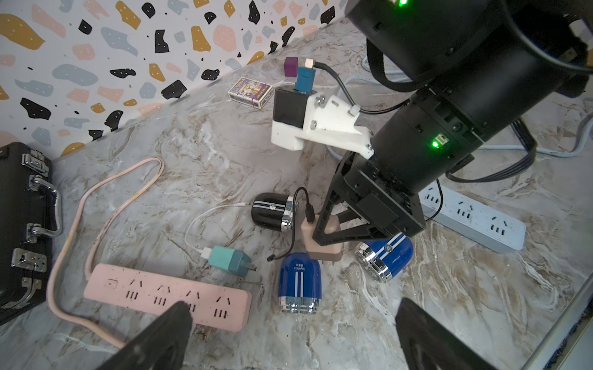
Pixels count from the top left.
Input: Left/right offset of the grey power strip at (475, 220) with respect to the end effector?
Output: right 25.4 cm
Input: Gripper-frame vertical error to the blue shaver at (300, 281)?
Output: down 12.5 cm
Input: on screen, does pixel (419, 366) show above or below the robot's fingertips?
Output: below
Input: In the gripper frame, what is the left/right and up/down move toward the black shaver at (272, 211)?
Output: left 3.0 cm; down 7.7 cm
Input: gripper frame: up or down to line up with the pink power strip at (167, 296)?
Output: down
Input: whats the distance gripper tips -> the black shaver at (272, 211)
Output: 21.9 cm
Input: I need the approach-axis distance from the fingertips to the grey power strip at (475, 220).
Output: 17.8 cm
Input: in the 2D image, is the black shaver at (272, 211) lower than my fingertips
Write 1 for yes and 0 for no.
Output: 0
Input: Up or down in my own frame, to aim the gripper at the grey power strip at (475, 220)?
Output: down
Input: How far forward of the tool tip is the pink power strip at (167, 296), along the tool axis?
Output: 12.0 cm
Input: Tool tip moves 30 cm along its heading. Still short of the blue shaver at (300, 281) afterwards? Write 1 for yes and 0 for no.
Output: 0
